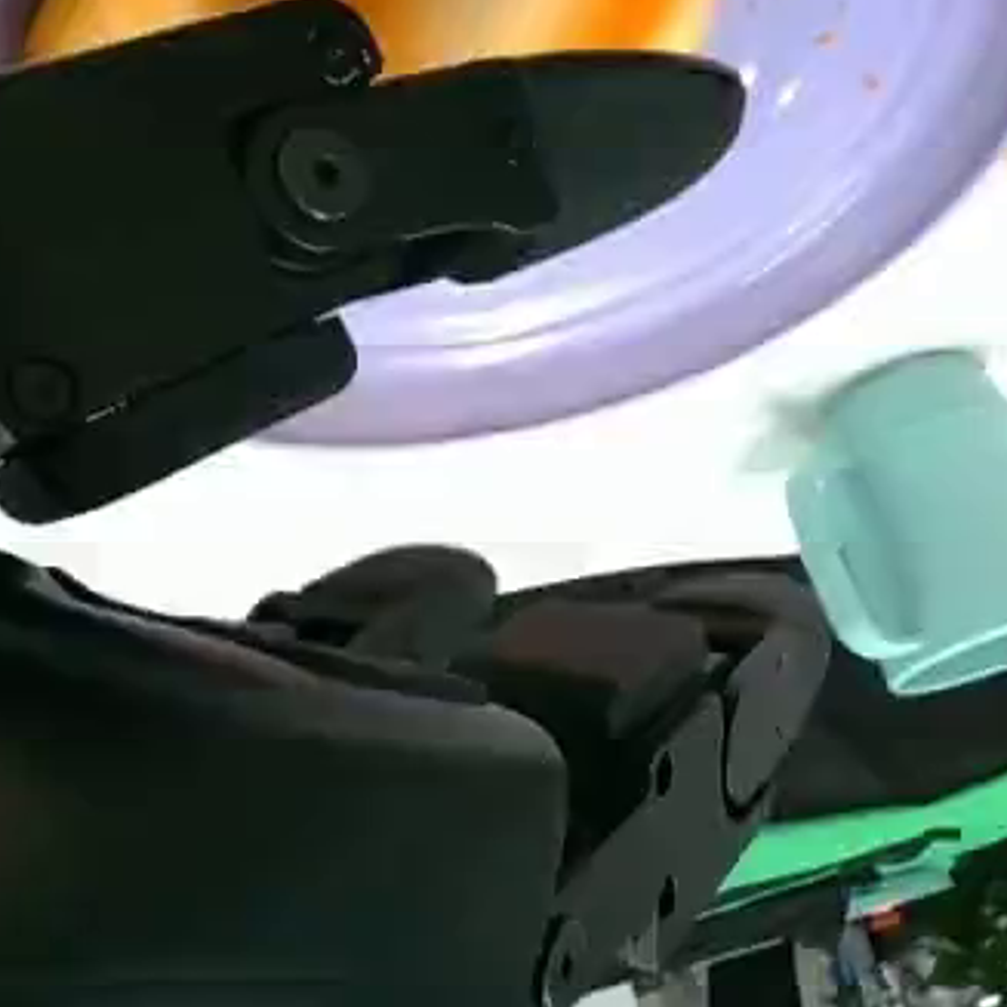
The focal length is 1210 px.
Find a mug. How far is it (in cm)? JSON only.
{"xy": [950, 565], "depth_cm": 36.0}
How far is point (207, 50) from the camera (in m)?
0.079
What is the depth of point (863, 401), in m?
0.389
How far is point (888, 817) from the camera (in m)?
0.842
